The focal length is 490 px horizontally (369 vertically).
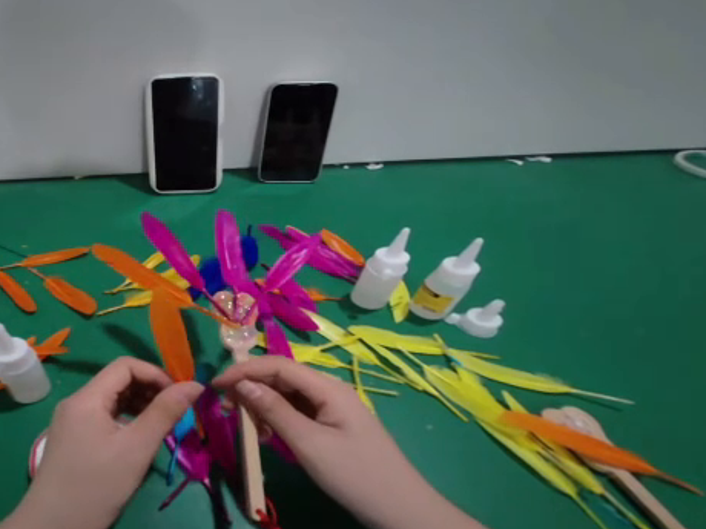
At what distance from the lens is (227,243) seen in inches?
12.93

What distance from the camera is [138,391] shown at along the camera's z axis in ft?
0.81

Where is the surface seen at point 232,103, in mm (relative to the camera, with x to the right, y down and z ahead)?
(-122, -235, 539)

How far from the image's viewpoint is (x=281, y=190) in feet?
1.98

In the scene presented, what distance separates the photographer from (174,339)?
235 millimetres

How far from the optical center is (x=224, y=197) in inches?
22.32

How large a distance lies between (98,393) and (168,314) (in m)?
0.06

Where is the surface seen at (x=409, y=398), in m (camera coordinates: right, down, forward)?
(0.035, 0.122, 0.385)

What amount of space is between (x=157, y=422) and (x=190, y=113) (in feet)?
1.43

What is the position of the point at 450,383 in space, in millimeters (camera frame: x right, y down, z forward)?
(61, 110, 404)

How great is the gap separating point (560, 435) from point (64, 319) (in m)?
0.35

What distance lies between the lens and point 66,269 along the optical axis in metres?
0.41

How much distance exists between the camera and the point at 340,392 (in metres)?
0.27

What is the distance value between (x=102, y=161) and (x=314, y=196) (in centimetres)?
25.2

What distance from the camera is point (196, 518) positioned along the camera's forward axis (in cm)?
27.2

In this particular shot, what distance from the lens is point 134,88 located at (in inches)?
18.68
